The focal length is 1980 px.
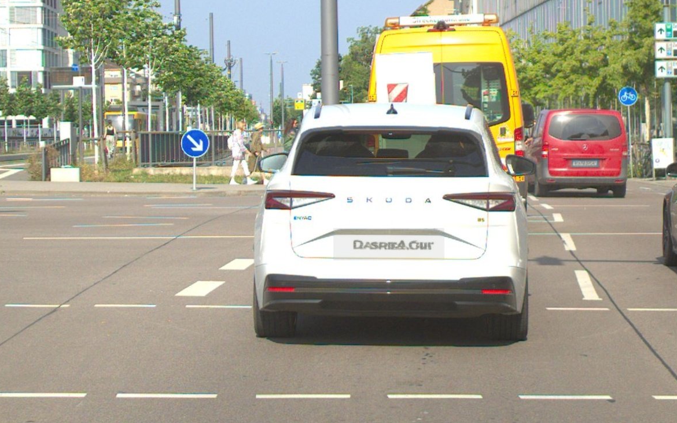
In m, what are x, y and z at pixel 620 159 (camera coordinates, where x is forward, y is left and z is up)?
(40.30, -5.73, 1.04)

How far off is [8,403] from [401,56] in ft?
43.2

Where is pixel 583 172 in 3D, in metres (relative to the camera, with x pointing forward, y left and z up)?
(40.32, -4.98, 0.79)

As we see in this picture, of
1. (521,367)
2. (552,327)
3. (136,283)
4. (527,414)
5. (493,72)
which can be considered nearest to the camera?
(527,414)

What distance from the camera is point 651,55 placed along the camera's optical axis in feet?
208

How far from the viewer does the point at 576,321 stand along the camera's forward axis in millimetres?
14982

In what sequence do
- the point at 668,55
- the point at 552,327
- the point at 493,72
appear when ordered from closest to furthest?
the point at 552,327 < the point at 493,72 < the point at 668,55

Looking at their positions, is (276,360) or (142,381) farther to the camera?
(276,360)

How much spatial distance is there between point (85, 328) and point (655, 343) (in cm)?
399

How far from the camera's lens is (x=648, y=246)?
75.8ft

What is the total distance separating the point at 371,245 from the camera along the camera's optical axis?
1220 cm

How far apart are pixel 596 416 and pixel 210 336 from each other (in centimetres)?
415

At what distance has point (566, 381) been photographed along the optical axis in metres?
11.5

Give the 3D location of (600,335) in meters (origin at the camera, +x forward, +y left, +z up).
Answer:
(14.03, -1.85, -0.87)

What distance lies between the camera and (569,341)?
44.8 ft

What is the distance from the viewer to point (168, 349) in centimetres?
1303

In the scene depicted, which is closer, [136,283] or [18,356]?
[18,356]

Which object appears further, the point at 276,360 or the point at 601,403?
the point at 276,360

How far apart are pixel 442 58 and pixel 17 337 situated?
34.3ft

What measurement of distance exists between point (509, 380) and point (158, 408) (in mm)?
2235

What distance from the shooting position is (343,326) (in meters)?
12.5

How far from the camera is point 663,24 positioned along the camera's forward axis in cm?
6405

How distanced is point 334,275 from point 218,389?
1359 millimetres
